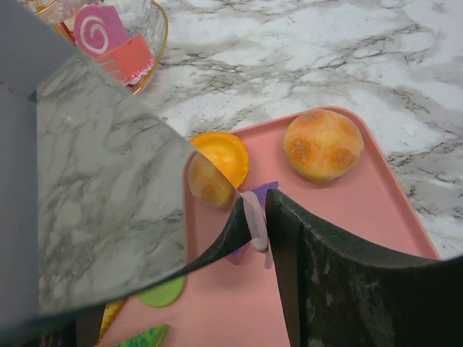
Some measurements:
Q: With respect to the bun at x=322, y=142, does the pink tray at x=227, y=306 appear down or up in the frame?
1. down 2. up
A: 1
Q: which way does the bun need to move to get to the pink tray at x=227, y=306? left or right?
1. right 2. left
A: 2
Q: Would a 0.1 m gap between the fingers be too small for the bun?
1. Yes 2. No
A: 2
